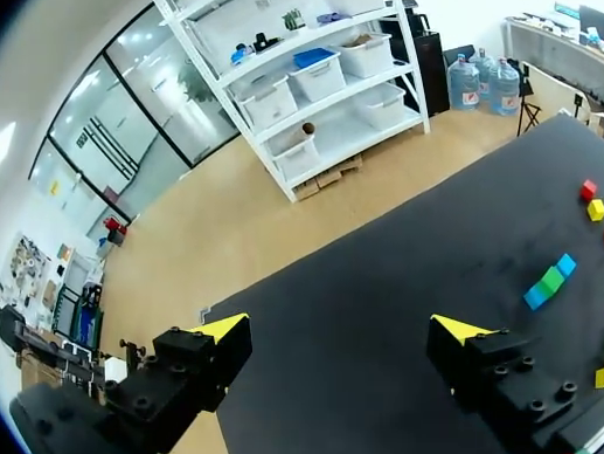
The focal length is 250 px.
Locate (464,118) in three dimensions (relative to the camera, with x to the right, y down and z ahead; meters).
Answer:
(1.221, -0.855, 1.461)

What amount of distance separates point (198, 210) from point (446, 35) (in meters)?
2.773

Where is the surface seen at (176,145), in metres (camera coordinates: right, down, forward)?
(-1.619, -1.011, 2.723)

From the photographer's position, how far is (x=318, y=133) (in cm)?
177.6

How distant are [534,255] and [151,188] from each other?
370.8 cm

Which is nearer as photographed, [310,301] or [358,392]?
[358,392]

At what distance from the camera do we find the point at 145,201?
3.019 meters

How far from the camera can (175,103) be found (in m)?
2.363

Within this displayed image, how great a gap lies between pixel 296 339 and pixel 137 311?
7.269 feet

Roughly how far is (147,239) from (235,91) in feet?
6.508

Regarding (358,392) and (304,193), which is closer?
(358,392)

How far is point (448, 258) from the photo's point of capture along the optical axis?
0.345 m

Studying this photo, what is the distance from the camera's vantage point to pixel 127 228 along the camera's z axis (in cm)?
304.4

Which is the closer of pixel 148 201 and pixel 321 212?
pixel 321 212

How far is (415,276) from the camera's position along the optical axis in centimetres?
35.7

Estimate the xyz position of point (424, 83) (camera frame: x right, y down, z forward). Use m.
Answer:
(0.849, -1.055, 1.400)

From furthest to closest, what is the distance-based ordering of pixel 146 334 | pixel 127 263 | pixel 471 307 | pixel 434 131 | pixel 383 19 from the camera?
pixel 127 263
pixel 146 334
pixel 434 131
pixel 383 19
pixel 471 307

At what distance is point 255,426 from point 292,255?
1144 millimetres

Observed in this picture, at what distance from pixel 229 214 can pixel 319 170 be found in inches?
33.56

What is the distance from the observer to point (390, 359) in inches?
11.86

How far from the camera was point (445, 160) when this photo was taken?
1.328 m

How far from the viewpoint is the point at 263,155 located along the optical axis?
4.648 feet

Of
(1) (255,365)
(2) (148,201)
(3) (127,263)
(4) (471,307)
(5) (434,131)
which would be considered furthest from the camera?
(2) (148,201)
